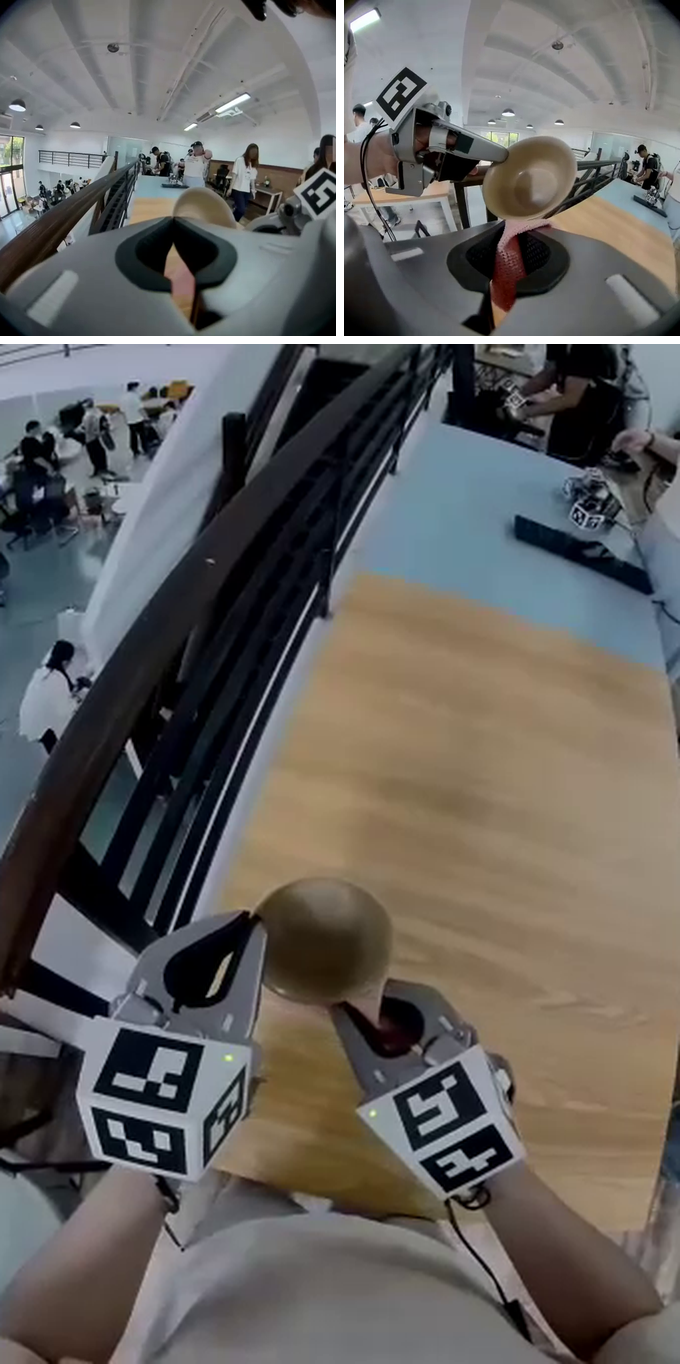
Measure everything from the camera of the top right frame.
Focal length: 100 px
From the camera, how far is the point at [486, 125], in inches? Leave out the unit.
267.1

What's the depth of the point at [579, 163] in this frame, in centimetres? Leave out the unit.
78.2

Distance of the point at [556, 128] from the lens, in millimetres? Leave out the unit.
6208

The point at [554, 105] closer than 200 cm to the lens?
no

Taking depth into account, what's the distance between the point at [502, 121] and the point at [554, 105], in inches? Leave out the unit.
145.6

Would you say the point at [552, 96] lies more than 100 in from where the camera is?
yes

